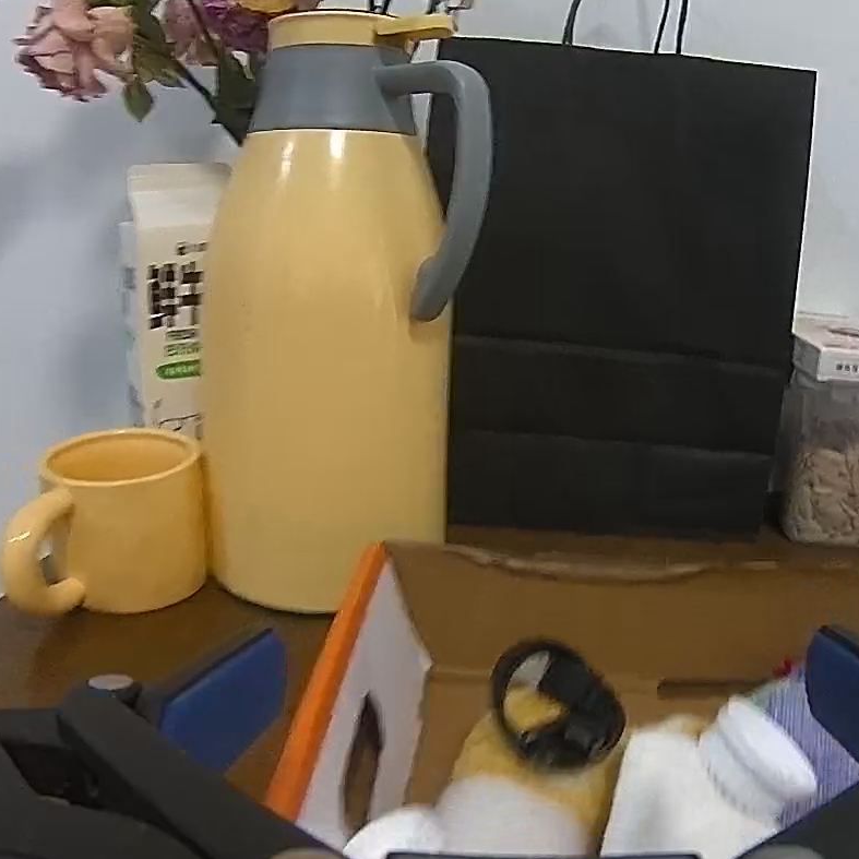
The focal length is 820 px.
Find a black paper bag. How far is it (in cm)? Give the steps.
Position in the image: (623, 293)
Edge pixels: (594, 533), (630, 52)
Span in pixels = √((630 − 594)² + (533 − 52)²) = 482 px
True span ≈ 32.5 cm
Depth = focal length × true span / span in pixels = 820 × 32.5 / 482 = 55.3 cm
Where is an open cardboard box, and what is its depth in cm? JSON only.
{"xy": [695, 611], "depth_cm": 36.2}
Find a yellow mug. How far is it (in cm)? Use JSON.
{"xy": [117, 523], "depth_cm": 37.5}
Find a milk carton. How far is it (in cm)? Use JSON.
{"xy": [166, 314], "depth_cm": 45.3}
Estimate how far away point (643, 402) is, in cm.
53.9
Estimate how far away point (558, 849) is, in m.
0.21
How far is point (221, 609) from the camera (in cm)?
40.7
